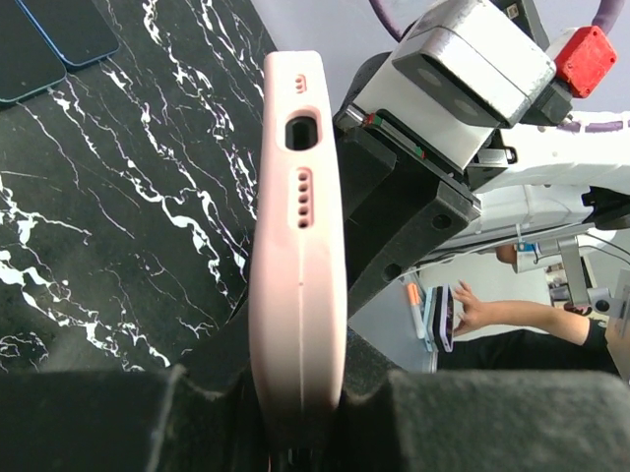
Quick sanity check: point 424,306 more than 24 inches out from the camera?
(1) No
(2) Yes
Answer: (2)
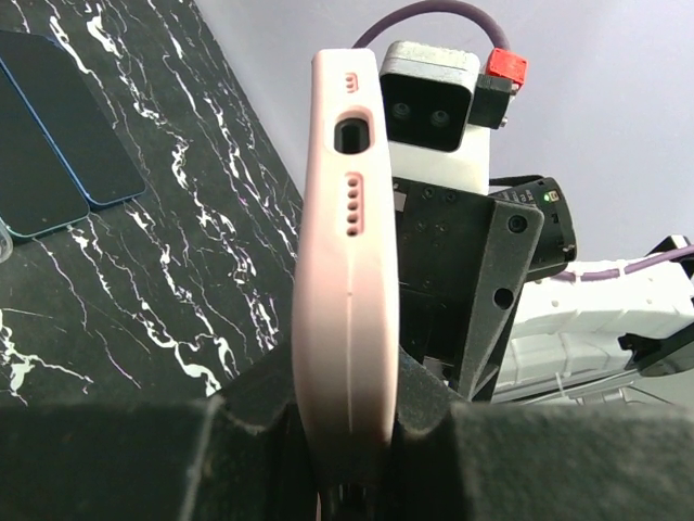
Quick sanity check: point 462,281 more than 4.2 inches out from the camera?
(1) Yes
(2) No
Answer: (1)
